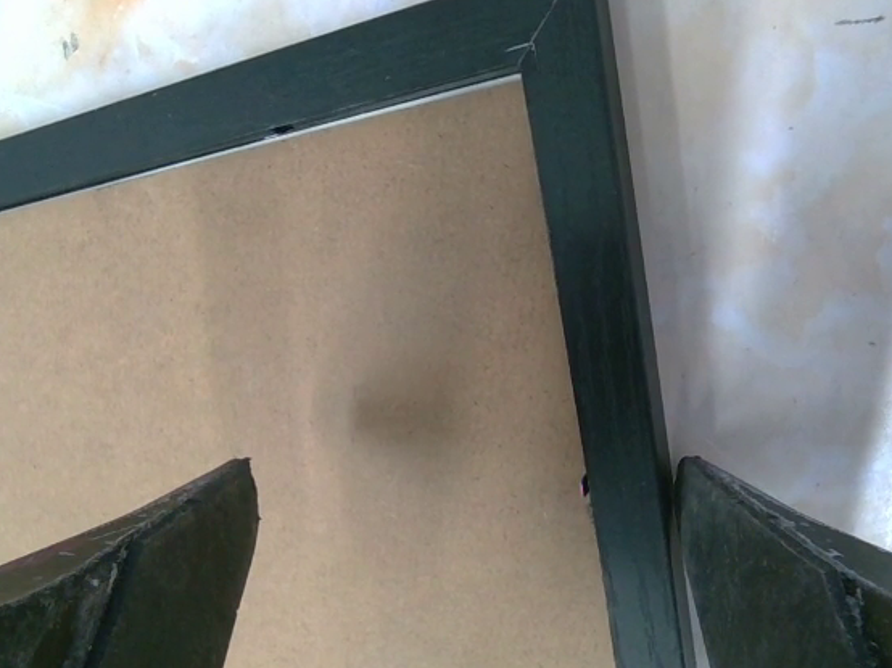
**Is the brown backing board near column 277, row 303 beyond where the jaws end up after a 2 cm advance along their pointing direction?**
Yes

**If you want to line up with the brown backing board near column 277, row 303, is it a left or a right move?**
Left.

